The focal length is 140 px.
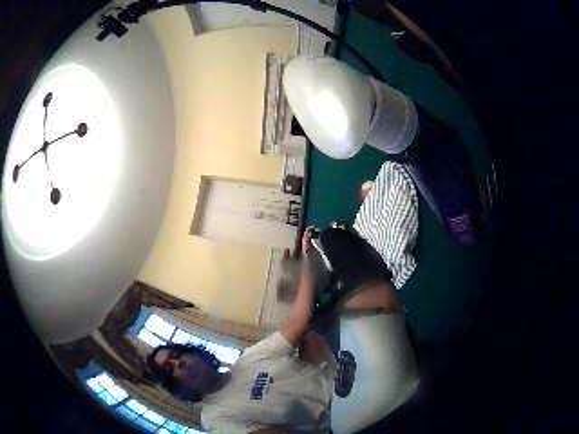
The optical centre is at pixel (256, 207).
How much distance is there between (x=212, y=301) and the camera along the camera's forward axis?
2305 millimetres

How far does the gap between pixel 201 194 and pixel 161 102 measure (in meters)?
2.479

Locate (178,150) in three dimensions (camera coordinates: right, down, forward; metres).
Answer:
(-2.006, -1.456, 3.135)

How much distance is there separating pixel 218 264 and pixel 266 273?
1.008 meters

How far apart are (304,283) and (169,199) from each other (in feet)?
12.994

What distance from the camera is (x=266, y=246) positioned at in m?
2.968

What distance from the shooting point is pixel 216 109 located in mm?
2597

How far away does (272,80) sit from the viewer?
2059mm

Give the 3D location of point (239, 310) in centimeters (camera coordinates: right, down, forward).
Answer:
(-31.3, 190.4, 220.8)

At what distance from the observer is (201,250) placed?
9.398 feet

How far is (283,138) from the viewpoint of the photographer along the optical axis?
2725 mm

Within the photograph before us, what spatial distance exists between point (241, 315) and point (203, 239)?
5.831 feet

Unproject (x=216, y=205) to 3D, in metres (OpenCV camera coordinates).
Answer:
(-1.015, -0.061, 3.445)

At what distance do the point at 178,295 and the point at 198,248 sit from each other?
1122mm

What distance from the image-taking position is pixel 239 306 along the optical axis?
7.360 feet

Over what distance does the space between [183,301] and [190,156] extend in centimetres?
319.6

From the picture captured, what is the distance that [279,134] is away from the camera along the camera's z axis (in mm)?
2684

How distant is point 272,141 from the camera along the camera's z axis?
107.83 inches
